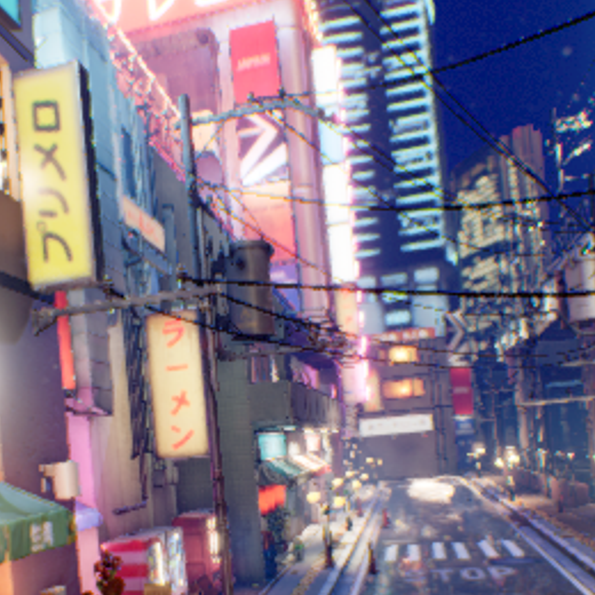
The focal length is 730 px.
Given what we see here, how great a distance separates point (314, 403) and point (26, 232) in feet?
56.9

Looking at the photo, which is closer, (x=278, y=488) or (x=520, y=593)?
(x=520, y=593)

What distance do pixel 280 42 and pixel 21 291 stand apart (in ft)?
130

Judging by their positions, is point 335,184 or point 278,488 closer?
point 278,488

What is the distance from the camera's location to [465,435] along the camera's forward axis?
65.3 meters

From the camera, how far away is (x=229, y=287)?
1290 centimetres

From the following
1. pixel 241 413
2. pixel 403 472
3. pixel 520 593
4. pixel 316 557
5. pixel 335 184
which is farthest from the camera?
pixel 403 472

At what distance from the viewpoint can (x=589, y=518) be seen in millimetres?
26602

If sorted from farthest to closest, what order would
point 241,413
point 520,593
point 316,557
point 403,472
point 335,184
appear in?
point 403,472 → point 335,184 → point 316,557 → point 241,413 → point 520,593

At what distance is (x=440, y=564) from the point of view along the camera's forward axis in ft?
68.5

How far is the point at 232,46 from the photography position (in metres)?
44.6

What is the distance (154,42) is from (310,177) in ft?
37.8

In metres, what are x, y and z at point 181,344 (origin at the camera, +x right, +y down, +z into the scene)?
(-2.66, 1.12, 16.50)

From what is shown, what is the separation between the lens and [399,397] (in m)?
66.0

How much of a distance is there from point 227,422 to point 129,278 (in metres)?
5.52

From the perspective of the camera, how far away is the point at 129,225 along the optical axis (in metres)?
16.7

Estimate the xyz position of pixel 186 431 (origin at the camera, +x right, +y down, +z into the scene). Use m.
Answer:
(-2.53, 3.05, 16.12)

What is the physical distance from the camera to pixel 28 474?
763 cm

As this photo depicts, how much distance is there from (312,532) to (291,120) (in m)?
24.7

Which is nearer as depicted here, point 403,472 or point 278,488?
point 278,488

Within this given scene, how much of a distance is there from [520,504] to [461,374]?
110ft

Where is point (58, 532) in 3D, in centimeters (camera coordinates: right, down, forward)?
(-233, 227, 662)

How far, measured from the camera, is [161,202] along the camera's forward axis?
21.4 meters
